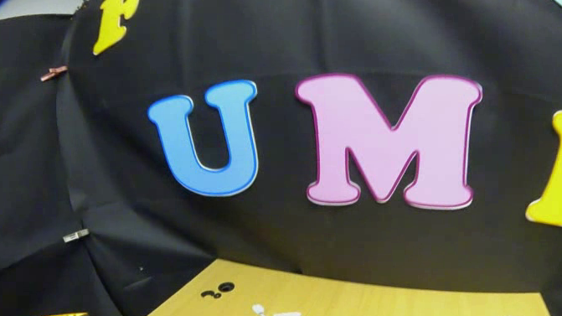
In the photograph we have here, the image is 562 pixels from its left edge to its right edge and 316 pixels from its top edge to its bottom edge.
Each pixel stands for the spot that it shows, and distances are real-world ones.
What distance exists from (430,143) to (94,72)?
966 mm

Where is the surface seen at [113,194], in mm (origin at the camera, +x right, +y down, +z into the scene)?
(-602, 110, 828)

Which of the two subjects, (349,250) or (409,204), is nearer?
(409,204)

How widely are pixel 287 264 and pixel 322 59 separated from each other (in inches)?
25.70

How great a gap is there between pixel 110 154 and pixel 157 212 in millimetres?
282

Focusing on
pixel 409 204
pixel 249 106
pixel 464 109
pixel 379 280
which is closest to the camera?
pixel 464 109

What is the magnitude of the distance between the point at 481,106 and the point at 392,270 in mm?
502

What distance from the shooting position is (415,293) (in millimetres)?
580

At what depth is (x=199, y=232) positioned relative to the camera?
83.3cm

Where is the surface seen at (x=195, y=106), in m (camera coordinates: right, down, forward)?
(-0.198, -0.143, 0.605)

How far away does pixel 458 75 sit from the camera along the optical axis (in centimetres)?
39.4

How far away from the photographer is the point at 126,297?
2.783 ft

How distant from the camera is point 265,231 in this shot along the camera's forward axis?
2.321ft

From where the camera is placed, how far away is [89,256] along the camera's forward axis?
31.23 inches

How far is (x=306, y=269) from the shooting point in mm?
738

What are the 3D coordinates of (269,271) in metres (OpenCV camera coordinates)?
(-0.043, 0.416, 0.809)

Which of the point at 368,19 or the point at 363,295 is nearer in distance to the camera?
the point at 368,19

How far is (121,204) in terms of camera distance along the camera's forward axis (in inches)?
32.86

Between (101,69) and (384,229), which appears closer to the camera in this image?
(384,229)

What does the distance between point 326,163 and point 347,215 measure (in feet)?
0.481

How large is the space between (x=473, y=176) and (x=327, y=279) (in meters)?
0.540

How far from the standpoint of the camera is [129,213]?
84.2 centimetres

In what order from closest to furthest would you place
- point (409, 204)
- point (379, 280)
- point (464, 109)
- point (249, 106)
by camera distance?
1. point (464, 109)
2. point (409, 204)
3. point (249, 106)
4. point (379, 280)
